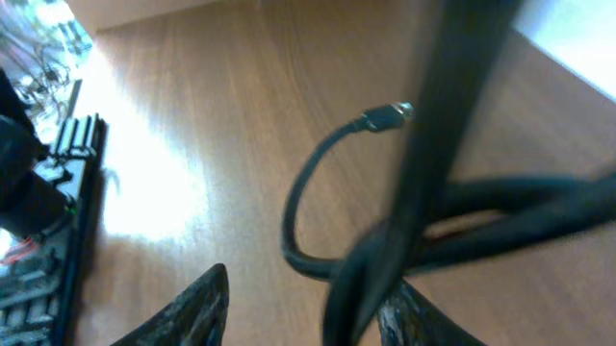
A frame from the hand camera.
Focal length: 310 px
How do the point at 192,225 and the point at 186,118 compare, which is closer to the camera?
point at 192,225
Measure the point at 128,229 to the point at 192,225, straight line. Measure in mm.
84
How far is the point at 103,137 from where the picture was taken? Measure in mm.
499
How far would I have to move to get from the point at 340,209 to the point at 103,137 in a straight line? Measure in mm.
399
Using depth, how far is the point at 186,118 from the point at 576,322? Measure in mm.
544
